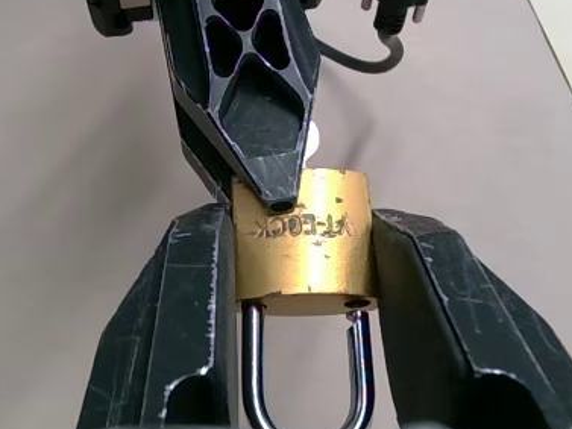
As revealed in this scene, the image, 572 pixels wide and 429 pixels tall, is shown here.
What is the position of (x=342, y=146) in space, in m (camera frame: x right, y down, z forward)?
(0.025, -0.031, 0.269)

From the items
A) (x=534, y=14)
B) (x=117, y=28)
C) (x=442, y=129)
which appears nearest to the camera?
(x=117, y=28)

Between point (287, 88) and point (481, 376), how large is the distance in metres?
0.06

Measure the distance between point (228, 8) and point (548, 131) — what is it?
0.886 ft

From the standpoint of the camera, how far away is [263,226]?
10.2 centimetres

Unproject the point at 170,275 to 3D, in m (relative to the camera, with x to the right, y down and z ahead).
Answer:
(-0.015, 0.008, 0.079)

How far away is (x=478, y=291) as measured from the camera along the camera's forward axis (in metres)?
0.07

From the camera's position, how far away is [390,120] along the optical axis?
290mm

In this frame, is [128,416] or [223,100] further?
[223,100]

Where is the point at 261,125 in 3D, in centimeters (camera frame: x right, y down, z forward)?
(-0.4, -1.6, 10.7)

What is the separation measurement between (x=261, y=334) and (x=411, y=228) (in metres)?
0.03

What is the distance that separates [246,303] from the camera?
10.2 cm

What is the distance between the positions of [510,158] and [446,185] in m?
0.05

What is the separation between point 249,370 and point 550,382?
4.4 centimetres

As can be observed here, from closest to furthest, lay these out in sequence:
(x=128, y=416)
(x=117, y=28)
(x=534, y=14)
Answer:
(x=128, y=416)
(x=117, y=28)
(x=534, y=14)

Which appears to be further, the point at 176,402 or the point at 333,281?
the point at 333,281

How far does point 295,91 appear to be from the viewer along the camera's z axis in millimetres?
109

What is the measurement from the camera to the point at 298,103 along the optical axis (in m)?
0.11

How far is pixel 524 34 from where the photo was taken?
15.06 inches

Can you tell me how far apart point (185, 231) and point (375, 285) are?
3.3cm

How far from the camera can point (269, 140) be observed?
0.347 feet

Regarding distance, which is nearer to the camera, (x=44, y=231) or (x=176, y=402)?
(x=176, y=402)

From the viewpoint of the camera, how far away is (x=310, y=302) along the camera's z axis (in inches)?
4.04
